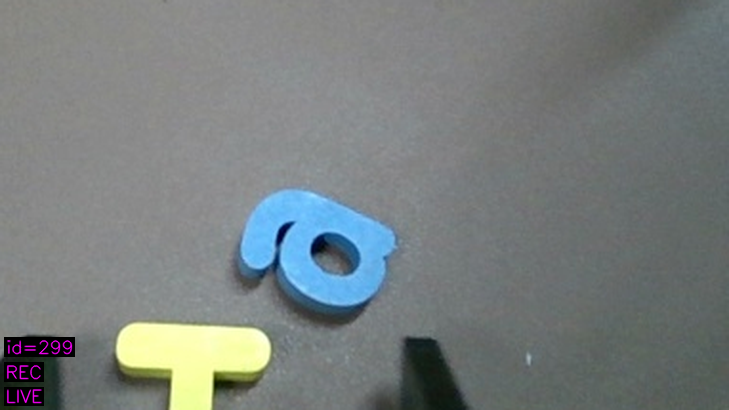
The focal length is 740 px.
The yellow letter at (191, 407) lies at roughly 5.7 in from the camera.
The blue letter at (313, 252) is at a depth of 6.8 in.
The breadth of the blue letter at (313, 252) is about 1.3 in.
